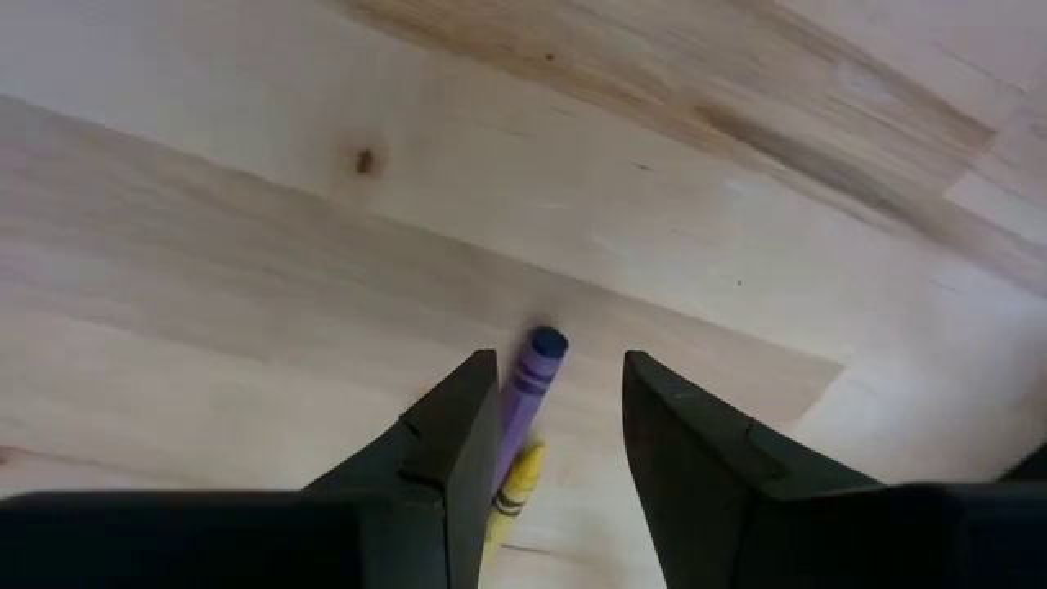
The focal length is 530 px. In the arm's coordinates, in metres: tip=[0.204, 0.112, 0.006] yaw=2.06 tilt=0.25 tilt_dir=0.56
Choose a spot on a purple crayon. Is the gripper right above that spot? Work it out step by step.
Purple crayon: pixel (532, 375)
Spot straight below the gripper: (567, 340)
Gap right in the image ≈ -0.007 m
Gap up in the image ≈ -0.007 m
Image right, in the arm's axes = (cos(yaw), sin(yaw)) = (cos(2.06), sin(2.06)) = (-0.470, 0.883)
Image up, in the arm's axes = (-sin(yaw), cos(yaw)) = (-0.883, -0.470)
Move = gap right × image right + gap up × image up = -0.007 × (-0.470, 0.883) + (-0.007) × (-0.883, -0.470) = (0.009, -0.003) m
Target = tip + move = (0.204, 0.112) + (0.009, -0.003) = (0.213, 0.109) m
Distance to move = √(0.009² + (-0.003)²) = 0.009 m
Lined up (within 0.02 m)? 0.009 < 0.02, so yes
